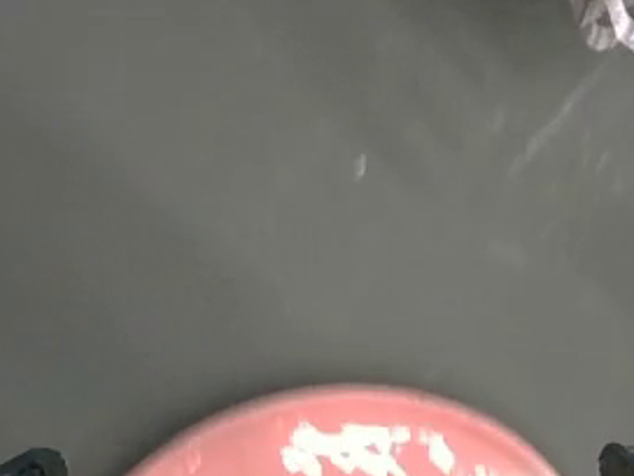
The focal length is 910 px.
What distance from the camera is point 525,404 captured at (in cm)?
31.8

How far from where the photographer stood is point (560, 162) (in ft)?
1.04

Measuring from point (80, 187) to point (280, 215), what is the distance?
6.2 cm

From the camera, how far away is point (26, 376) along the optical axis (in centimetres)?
27.6

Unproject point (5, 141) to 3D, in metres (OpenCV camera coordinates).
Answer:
(-0.092, -0.028, 0.274)

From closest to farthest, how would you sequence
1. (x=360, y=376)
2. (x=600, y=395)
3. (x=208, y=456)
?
(x=208, y=456), (x=360, y=376), (x=600, y=395)

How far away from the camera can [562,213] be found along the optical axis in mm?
319

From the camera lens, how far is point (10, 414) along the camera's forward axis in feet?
0.90

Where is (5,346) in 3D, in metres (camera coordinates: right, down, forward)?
(-0.094, 0.033, 0.275)

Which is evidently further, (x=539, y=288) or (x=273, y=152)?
(x=539, y=288)

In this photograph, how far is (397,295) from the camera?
1.001 feet

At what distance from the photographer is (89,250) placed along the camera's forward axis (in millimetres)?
280

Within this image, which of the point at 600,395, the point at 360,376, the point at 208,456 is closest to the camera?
the point at 208,456

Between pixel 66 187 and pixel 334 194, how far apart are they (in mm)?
84

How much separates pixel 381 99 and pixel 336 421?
105 millimetres

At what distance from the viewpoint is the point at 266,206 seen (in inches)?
11.56

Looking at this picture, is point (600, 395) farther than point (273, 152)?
Yes

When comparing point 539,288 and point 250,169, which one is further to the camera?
point 539,288

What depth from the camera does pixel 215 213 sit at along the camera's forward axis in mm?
289

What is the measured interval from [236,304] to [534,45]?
132 mm

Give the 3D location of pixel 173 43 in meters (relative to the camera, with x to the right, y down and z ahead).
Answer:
(-0.043, -0.058, 0.285)

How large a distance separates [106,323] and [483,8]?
15.9 cm

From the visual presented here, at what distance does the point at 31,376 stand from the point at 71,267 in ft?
0.12
